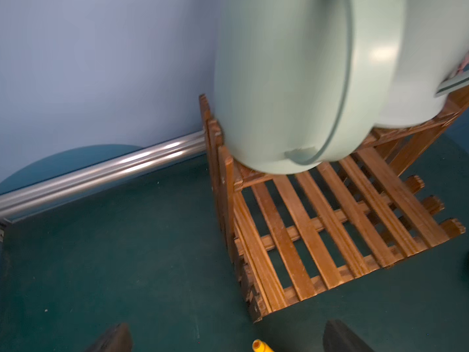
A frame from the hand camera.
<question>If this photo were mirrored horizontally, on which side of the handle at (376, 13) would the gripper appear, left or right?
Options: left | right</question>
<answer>right</answer>
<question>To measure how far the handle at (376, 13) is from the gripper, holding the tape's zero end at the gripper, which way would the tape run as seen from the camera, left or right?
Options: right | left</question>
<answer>right</answer>
